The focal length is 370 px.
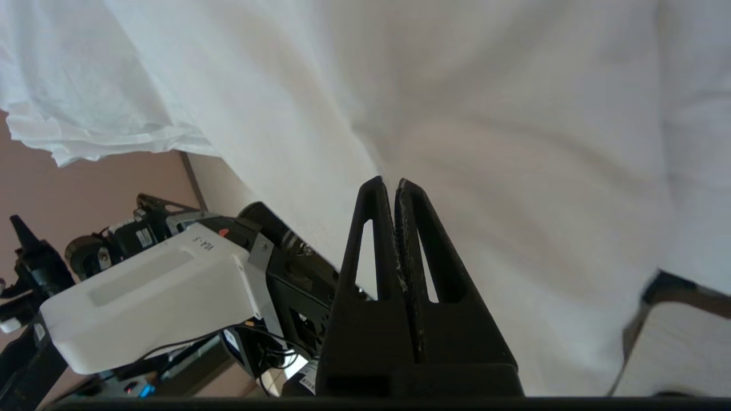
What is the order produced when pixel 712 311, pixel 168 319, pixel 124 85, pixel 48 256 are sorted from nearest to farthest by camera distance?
pixel 712 311 → pixel 124 85 → pixel 168 319 → pixel 48 256

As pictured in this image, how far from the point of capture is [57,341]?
43.4cm

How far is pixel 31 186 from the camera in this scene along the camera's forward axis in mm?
1670

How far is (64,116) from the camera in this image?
428mm

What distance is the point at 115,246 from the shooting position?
2.495ft

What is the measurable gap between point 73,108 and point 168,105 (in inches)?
4.13

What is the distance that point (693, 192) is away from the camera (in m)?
0.168

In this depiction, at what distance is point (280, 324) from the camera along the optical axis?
0.524m

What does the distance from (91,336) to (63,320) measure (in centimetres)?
5.1

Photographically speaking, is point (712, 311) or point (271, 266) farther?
point (271, 266)

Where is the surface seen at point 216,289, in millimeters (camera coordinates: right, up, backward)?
(-227, -129, -550)

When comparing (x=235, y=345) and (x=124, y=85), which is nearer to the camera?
(x=124, y=85)

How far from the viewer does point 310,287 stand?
45.8cm

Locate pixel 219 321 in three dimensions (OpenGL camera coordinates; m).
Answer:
(-0.226, -0.179, -0.557)

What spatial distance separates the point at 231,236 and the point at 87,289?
20.6cm

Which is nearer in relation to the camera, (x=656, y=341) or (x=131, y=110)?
(x=656, y=341)

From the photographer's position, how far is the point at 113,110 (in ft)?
1.387

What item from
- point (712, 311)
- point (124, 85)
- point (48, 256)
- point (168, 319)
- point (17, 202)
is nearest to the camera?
point (712, 311)

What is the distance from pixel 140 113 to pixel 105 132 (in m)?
0.075

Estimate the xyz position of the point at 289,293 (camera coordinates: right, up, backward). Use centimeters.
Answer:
(-10.2, -11.6, -47.8)

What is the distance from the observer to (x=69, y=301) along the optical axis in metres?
0.499

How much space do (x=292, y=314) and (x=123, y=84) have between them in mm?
338

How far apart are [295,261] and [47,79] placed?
34.2cm
